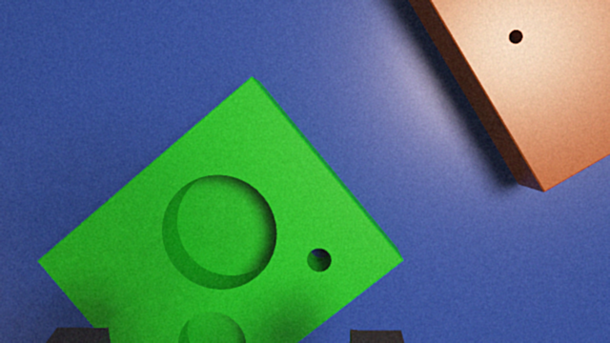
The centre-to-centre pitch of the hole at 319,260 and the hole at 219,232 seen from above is 4.0 cm.
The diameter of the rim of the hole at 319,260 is 0.9 cm.
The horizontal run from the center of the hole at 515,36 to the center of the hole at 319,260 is 10.8 cm.
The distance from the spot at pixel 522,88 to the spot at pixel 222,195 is 12.4 cm.
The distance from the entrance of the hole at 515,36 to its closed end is 0.8 cm.
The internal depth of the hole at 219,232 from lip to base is 1.9 cm.
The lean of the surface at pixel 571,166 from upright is 90 degrees.
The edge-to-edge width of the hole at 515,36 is 0.5 cm.
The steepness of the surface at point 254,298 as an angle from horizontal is 0 degrees.
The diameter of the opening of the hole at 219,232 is 4.5 cm.
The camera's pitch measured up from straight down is 6 degrees.
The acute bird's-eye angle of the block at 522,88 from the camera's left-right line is 58 degrees.
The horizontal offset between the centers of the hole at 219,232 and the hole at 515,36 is 13.0 cm.
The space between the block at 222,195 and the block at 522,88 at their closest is 5.6 cm.
